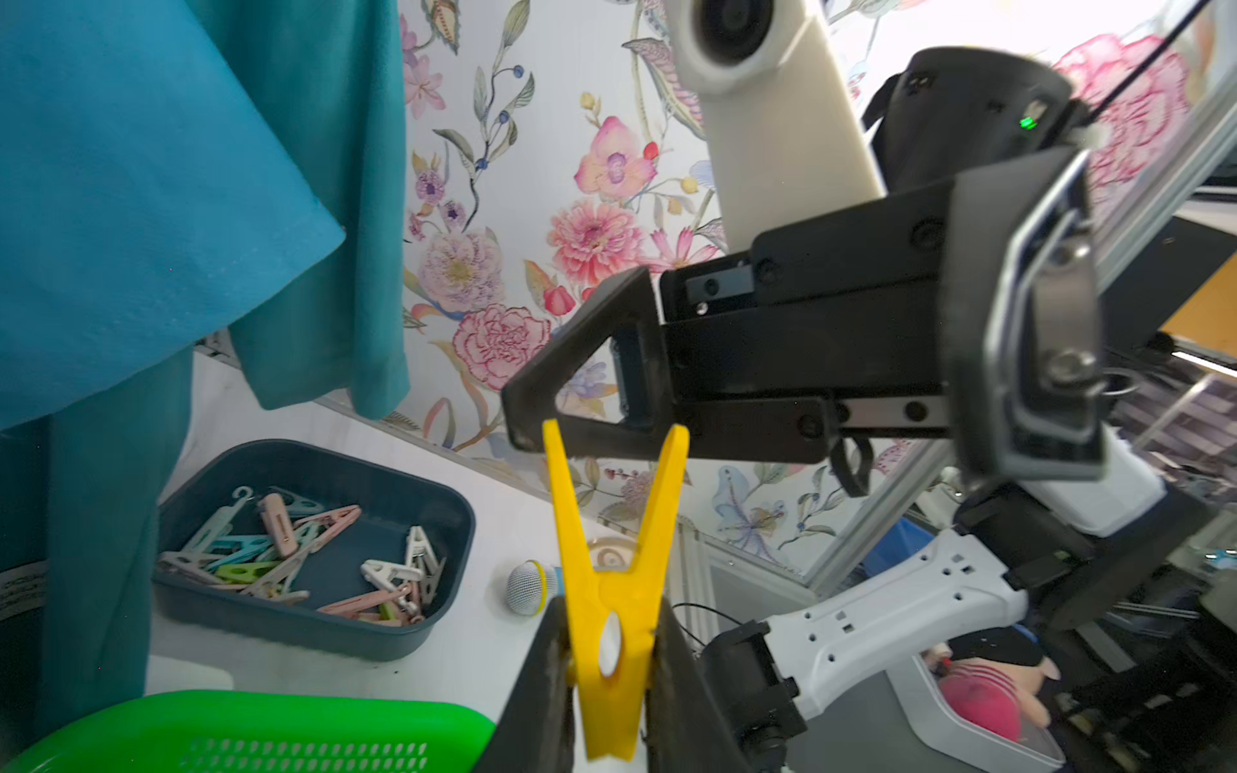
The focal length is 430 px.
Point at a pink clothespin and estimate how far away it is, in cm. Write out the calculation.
Pixel: (272, 508)
Opposite edges: (267, 494), (288, 557)
Size in pixels = sqrt((288 - 267)^2 + (557 - 494)^2) = 66 px
True size: about 5.9 cm
Distance from the camera = focal length * true size / size in pixels = 430 * 5.9 / 66 = 38.4 cm
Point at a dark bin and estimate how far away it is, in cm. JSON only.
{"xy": [401, 500], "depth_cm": 48.6}
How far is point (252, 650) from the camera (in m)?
0.348
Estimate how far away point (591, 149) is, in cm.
52.3
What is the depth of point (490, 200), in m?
0.554
